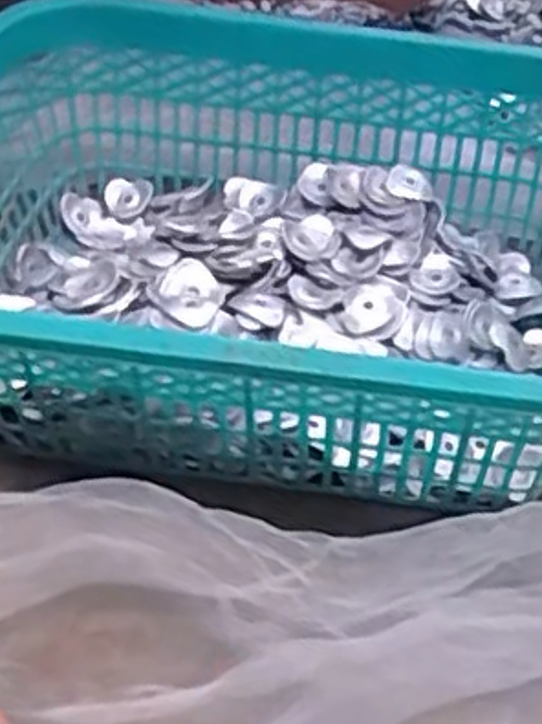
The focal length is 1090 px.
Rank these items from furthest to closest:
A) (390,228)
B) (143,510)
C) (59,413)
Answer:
(390,228) > (59,413) > (143,510)

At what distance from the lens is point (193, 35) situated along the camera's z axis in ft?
2.532

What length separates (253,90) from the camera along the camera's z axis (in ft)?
2.570

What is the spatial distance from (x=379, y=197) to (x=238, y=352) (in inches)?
11.16

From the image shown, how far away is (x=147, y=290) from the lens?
68.5 centimetres

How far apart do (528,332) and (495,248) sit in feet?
0.291

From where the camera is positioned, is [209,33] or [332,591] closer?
[332,591]

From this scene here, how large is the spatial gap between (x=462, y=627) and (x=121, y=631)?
0.185 m

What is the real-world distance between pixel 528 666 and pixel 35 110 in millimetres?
521

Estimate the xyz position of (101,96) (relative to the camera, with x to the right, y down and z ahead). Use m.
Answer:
(-0.123, -0.195, 0.811)

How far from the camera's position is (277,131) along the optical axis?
2.626 ft

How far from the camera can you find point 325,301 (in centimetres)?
70.4

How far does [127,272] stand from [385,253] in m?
0.172

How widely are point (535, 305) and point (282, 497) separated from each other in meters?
0.234

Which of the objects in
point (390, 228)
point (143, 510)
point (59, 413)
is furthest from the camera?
point (390, 228)

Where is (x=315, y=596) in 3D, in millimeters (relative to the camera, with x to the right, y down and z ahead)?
(23, 119, 556)

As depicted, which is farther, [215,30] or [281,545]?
[215,30]

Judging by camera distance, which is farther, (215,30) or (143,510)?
(215,30)

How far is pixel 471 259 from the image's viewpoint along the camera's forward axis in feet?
2.539

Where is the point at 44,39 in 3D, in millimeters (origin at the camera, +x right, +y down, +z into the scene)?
(-153, -220, 755)

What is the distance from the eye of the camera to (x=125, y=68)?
790mm

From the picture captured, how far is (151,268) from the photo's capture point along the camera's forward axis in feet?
2.325

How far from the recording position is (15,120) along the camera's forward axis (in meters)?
0.770
